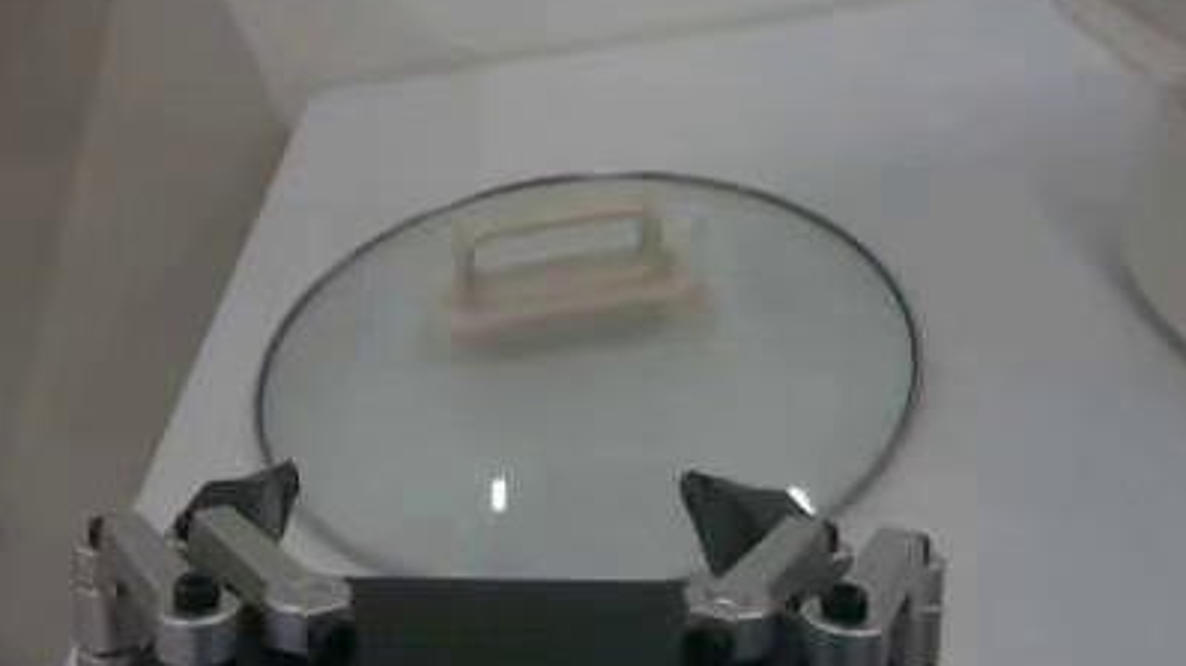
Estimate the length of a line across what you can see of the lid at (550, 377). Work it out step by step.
Actual size ≈ 27.7 cm
Edge pixels: (261, 377), (915, 377)
Size in the image = 915 - 261 = 654 px
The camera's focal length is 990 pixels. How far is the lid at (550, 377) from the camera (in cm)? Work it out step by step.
Depth = focal length * actual size / size in the image = 990 * 27.7 / 654 = 41.9 cm
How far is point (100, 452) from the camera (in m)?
0.978
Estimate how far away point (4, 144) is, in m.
0.794
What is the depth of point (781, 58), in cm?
64.1
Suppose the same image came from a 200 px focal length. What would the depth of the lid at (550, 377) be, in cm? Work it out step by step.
Depth = focal length * actual size / size in the image = 200 * 27.7 / 654 = 8.5 cm
